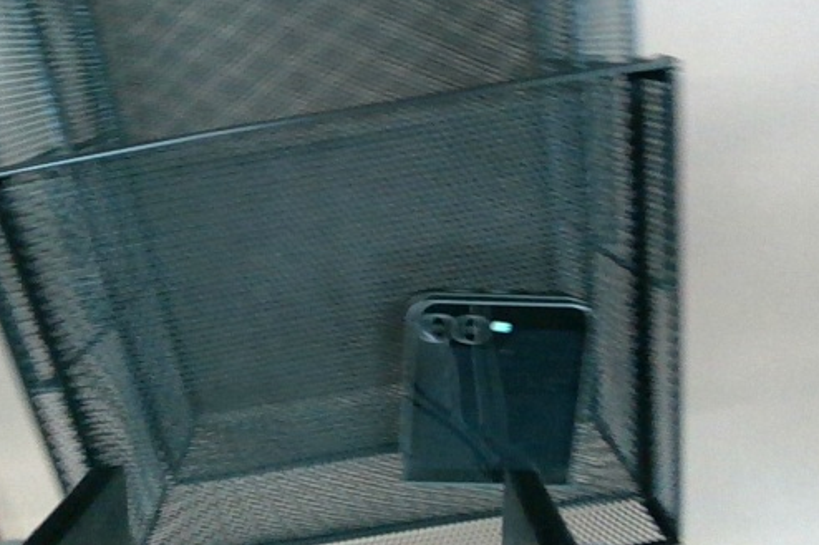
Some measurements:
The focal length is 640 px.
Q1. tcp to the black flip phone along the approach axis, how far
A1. 0.092 m

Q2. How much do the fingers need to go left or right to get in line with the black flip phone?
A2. 0.063 m right

